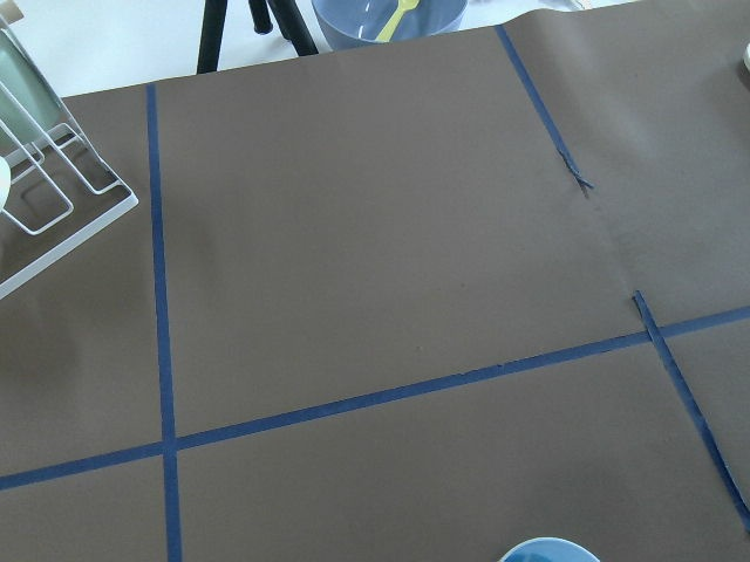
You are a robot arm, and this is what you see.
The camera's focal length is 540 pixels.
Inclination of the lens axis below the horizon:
62°
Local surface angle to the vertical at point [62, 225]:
86°
